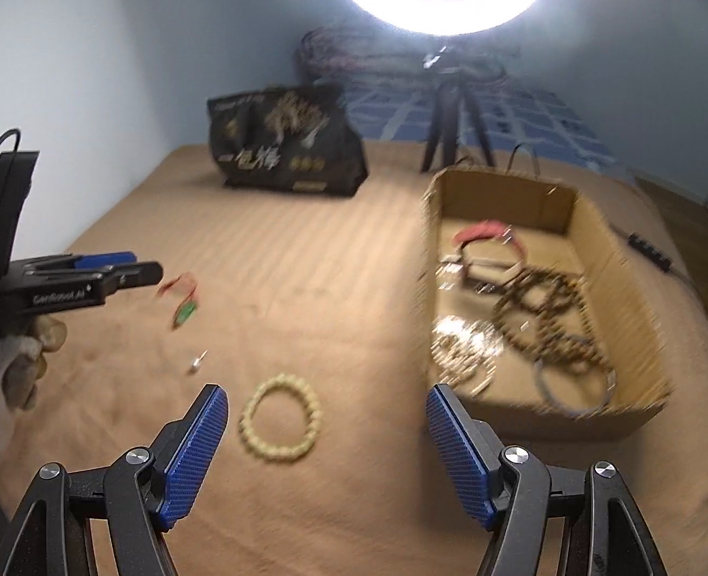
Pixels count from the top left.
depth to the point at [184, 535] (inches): 5.8
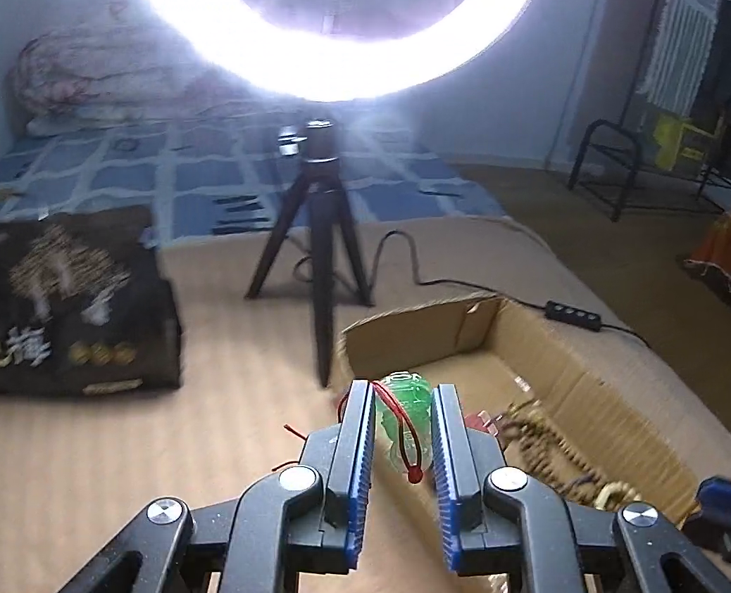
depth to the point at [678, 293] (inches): 47.6
